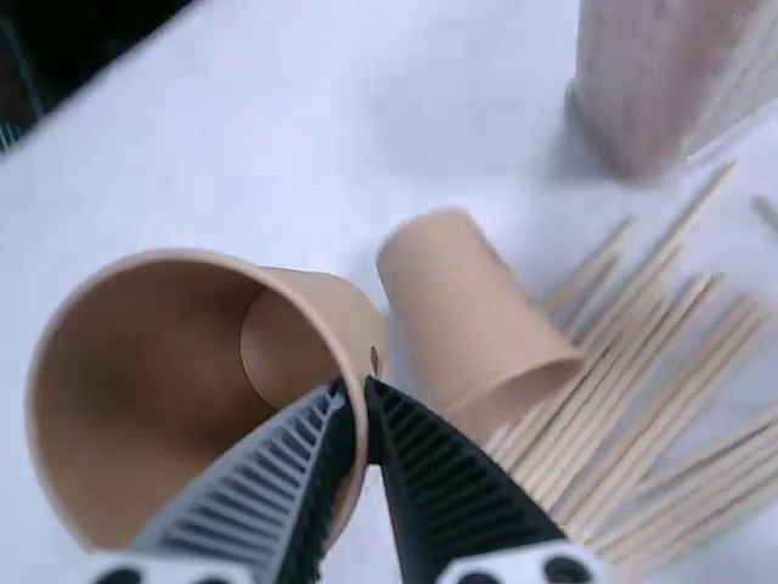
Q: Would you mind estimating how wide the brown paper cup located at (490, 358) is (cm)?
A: approx. 5.6 cm
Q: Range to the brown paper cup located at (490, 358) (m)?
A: approx. 0.214 m
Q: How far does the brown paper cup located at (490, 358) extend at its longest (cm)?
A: approx. 10.6 cm
